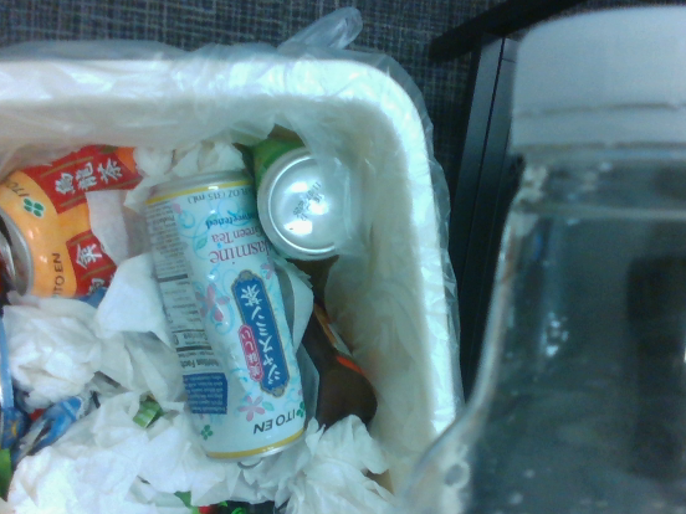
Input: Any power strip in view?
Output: no
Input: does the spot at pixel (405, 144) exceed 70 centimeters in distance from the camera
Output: no
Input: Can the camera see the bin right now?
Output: yes
